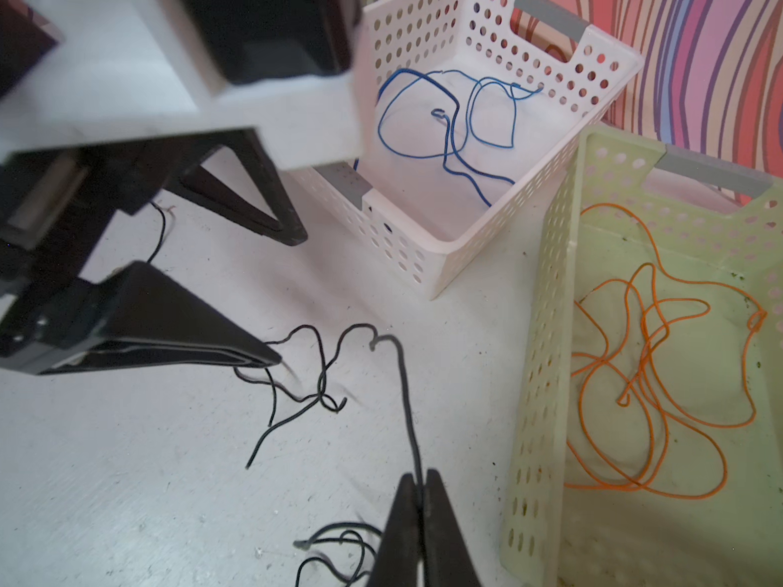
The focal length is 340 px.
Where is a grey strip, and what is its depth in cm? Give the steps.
Location: (698, 167)
Endpoints: (663, 156), (769, 188)
Apparent size = sqrt((769 - 663)**2 + (188 - 156)**2) = 111 px
Physical size ~ 7.9 cm
Distance = focal length * physical size / apparent size = 340 * 7.9 / 111 = 24.2 cm
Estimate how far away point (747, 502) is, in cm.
22.6
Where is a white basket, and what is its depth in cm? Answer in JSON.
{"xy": [466, 30], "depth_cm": 38.9}
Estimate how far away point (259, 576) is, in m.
0.187
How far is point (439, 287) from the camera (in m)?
0.250
